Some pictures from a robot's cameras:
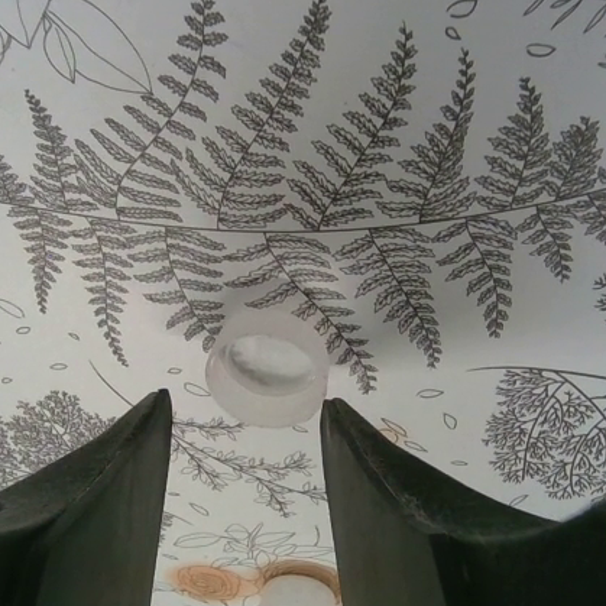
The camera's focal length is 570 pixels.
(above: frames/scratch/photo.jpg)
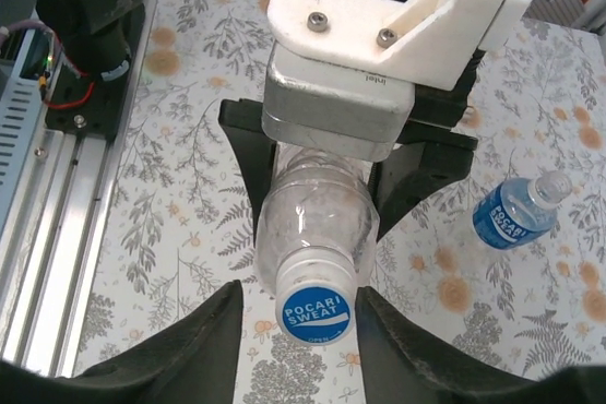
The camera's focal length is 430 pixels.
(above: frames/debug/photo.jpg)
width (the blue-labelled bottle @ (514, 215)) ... 2.4 inches
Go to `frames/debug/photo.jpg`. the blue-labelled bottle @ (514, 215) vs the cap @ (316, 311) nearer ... the cap
